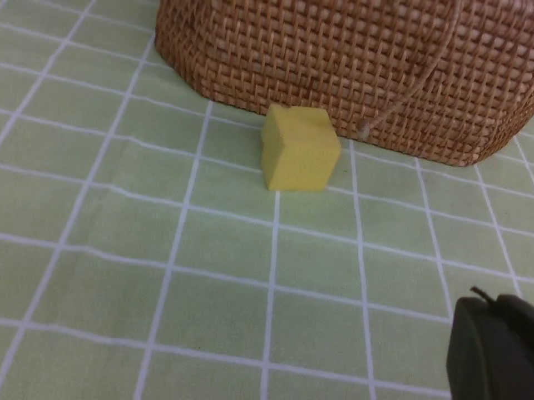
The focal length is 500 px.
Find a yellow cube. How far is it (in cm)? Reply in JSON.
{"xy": [297, 146], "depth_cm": 26.4}
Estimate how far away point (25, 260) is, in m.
0.207
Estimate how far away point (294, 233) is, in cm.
26.8
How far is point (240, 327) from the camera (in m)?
0.218
